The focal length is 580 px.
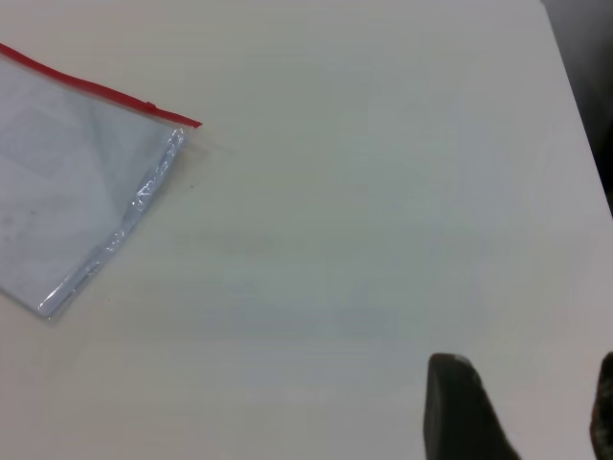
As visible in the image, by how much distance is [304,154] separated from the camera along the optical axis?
0.551 m

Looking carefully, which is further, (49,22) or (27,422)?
(49,22)

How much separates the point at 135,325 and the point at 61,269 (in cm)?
7.9

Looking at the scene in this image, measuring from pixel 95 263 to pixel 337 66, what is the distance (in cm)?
31.5

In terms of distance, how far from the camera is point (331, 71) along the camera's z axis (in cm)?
60.7

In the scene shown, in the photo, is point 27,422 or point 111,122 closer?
point 27,422

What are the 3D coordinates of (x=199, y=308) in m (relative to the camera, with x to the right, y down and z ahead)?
(-0.081, 0.059, 0.467)

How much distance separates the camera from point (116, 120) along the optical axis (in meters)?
0.559

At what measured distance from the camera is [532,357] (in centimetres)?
44.5

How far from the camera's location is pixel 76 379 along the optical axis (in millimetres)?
437

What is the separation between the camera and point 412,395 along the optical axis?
0.430 m

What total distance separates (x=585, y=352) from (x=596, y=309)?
40 mm

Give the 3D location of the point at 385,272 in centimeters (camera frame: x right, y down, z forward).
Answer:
(7.0, 3.1, 48.3)

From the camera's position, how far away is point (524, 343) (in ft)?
1.478

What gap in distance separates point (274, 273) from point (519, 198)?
0.229 m

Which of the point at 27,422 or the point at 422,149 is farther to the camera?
the point at 422,149

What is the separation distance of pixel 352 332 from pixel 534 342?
139 millimetres

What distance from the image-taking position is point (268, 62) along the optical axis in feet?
2.019

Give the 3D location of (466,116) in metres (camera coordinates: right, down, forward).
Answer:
(0.162, -0.116, 0.572)

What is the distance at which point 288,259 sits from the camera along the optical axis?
490 millimetres

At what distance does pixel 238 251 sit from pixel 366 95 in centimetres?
21.7
